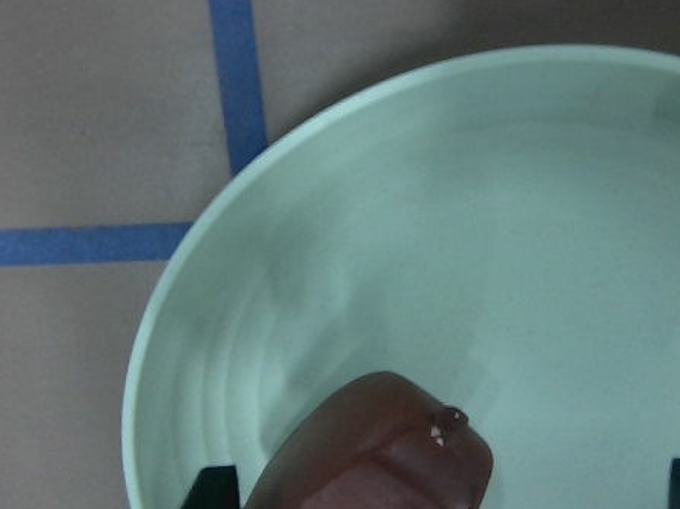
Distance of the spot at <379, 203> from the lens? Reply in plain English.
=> 16.9 centimetres or so.
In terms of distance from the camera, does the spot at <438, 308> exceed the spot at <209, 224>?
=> yep
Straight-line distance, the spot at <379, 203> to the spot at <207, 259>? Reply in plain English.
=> Around 4.2 centimetres.
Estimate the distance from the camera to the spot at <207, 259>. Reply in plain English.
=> 15.8 centimetres from the camera.
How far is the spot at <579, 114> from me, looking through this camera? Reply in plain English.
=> Depth: 15.4 centimetres.
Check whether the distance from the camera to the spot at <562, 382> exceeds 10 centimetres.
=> yep
